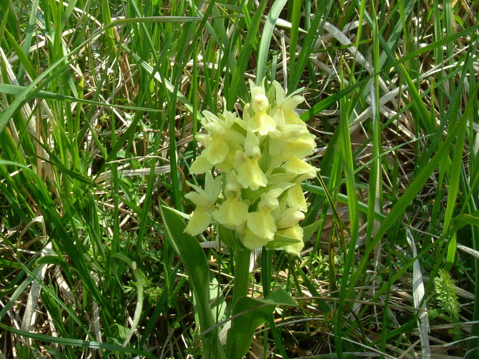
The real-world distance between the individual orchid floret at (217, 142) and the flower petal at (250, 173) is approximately 1.7 cm.
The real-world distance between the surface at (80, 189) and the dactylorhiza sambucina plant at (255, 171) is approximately 9.9 cm.
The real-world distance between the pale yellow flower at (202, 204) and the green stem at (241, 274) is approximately 2.9 cm.
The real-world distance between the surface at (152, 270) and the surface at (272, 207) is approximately 8.7 cm.
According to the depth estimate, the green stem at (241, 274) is 25.7 cm from the camera.
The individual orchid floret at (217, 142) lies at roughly 24.6 cm from the camera.
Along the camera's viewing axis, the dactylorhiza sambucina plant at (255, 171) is 23.8 cm out.
